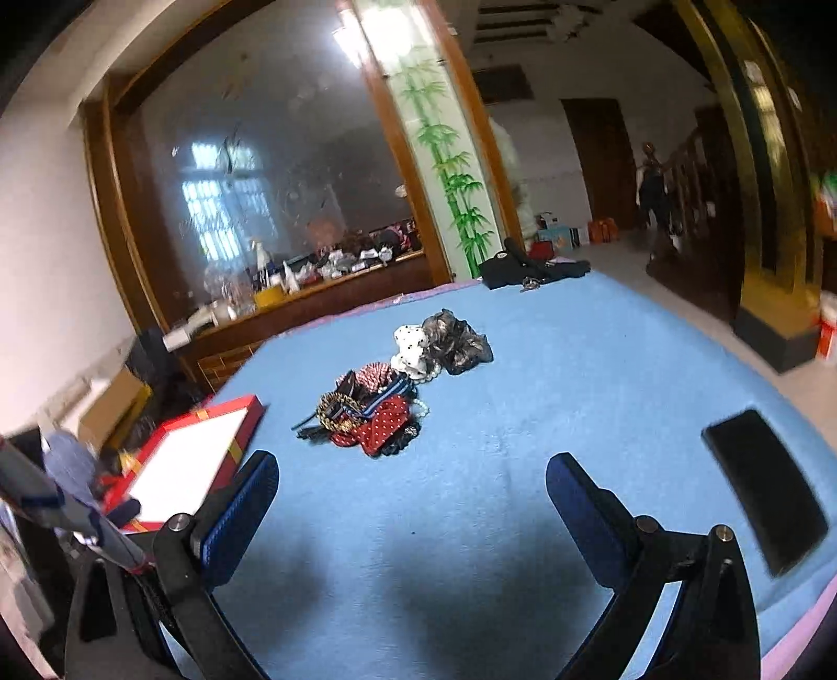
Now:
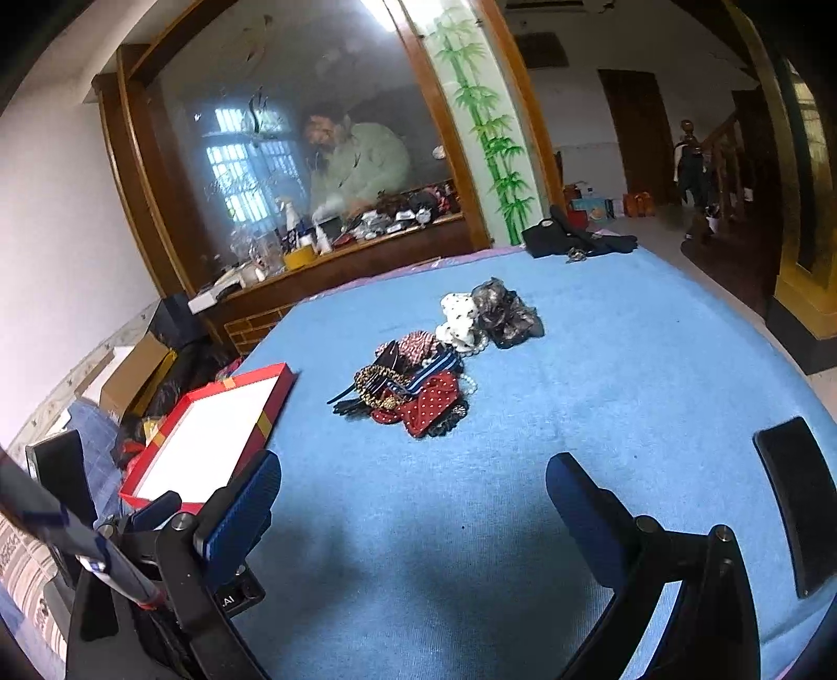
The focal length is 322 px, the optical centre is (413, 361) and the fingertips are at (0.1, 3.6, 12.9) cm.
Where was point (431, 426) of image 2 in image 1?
[385, 445]
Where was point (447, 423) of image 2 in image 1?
[399, 443]
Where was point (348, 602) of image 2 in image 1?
[315, 608]
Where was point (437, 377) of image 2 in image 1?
[389, 401]
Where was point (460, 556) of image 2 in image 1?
[415, 560]
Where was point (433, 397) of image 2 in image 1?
[385, 419]
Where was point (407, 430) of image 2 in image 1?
[364, 451]
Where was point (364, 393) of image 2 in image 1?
[324, 418]
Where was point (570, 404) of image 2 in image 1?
[515, 420]
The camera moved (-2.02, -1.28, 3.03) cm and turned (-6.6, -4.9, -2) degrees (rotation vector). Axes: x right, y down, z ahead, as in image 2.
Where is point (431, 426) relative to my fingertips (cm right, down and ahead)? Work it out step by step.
Same point in image 1: (385, 445)
Lens distortion: too large to triangulate
Estimated depth ≈ 30.7 cm
Right of the camera = (x - centre x) * depth / focal length = (431 - 413) * 30.7 / 322 = 1.7 cm
Down from the camera = (y - centre y) * depth / focal length = (426 - 361) * 30.7 / 322 = 6.2 cm
Offset = (right, down, depth) - fingertips = (1.7, 6.2, 30.7) - (0.1, 3.6, 12.9) = (1.6, 2.6, 17.8) cm
Is that point where the fingertips would close? no
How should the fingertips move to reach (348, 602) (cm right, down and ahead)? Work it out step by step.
Same point in image 1: (315, 608)
Lens distortion: too large to triangulate
Estimated depth ≈ 18.7 cm
Right of the camera ≈ -4.8 cm
Down from the camera ≈ 18.0 cm
Offset = (right, down, depth) - fingertips = (-4.8, 18.0, 18.7) - (0.1, 3.6, 12.9) = (-4.9, 14.4, 5.8) cm
Is that point where the fingertips would close? no
